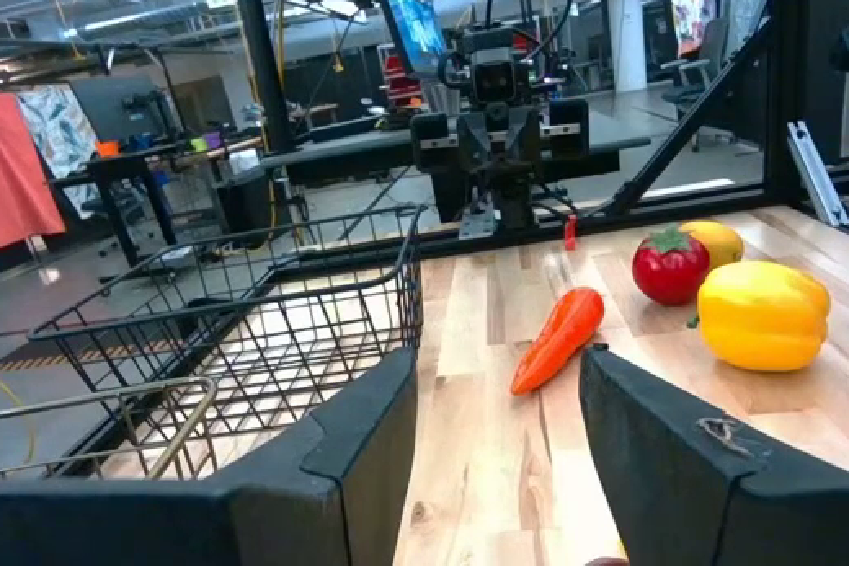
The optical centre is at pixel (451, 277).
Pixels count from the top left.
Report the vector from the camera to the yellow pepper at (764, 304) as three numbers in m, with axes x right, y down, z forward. (0.214, 0.018, 0.359)
